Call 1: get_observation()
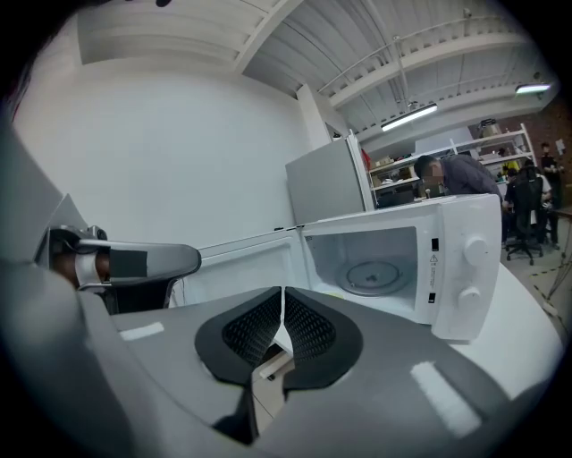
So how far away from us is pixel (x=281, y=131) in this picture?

113.3 centimeters

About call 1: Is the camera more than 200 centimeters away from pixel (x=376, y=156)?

yes

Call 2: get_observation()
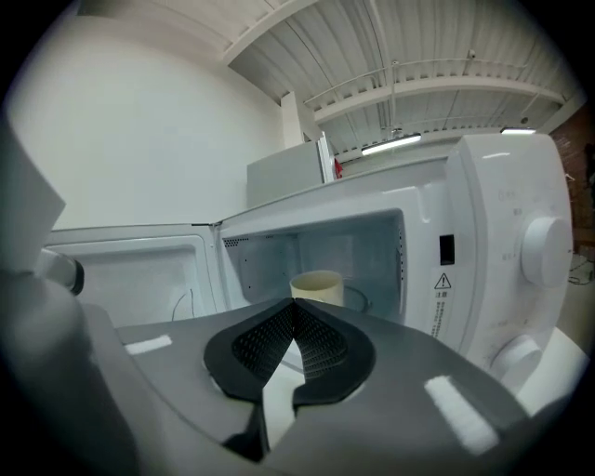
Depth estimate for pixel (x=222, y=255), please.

24.0 centimeters

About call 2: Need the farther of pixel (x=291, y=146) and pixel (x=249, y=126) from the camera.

pixel (x=291, y=146)

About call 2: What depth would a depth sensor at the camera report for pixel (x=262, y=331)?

7.1 centimeters

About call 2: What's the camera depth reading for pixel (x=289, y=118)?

138.0 centimeters

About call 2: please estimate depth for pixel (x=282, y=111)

143.1 centimeters

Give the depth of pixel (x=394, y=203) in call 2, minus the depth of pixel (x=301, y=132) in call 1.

-123.8 centimeters

